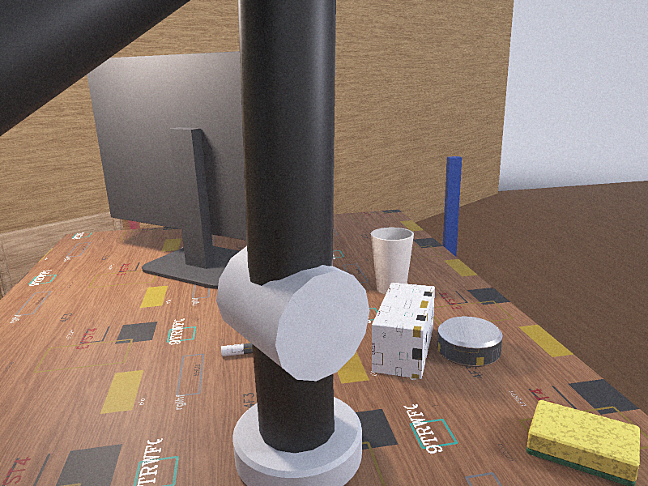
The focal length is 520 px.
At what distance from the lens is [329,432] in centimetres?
50.5

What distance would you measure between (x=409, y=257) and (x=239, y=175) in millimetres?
340

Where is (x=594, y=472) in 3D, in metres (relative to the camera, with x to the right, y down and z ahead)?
(0.260, 0.221, 0.497)

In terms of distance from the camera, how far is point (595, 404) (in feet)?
1.969

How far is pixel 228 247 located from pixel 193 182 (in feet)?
0.778

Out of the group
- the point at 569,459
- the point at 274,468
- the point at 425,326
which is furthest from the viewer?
the point at 425,326

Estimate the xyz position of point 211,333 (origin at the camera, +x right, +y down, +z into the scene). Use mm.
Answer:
(-172, 138, 789)

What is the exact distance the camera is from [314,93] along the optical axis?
396 millimetres

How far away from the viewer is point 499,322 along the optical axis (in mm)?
795

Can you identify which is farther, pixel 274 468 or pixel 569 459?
pixel 569 459

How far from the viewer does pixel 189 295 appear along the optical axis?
92.6 centimetres

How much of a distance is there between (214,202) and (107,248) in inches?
14.12

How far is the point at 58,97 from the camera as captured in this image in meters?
2.395

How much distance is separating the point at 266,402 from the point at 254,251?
0.149 meters

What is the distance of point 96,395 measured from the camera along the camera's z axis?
64.5 cm

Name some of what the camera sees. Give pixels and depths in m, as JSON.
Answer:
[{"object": "box", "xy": [402, 330], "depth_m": 0.643}, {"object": "cup", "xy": [391, 256], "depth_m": 0.870}, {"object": "battery", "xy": [236, 349], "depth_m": 0.720}, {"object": "sponge", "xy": [586, 442], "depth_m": 0.502}]

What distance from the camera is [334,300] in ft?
1.440

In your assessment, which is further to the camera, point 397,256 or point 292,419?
point 397,256
